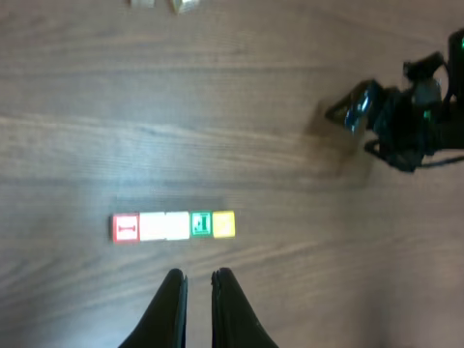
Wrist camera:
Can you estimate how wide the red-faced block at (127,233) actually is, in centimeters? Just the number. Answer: 2.8
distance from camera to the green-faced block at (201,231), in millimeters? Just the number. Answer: 384
